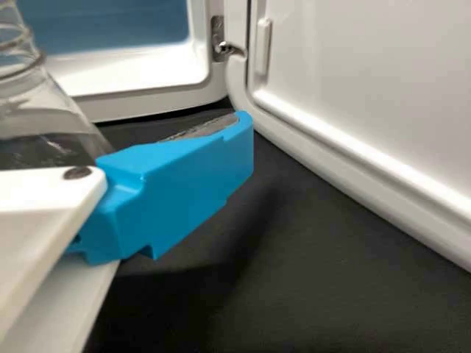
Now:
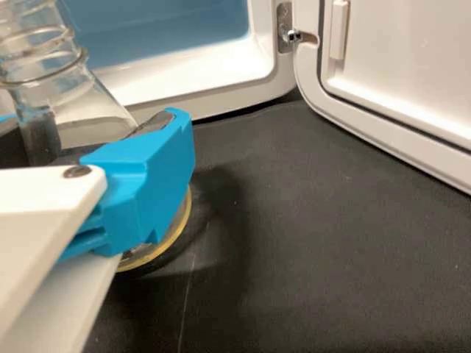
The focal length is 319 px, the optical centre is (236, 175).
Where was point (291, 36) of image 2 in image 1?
[222, 47]
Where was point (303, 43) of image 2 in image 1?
[233, 55]
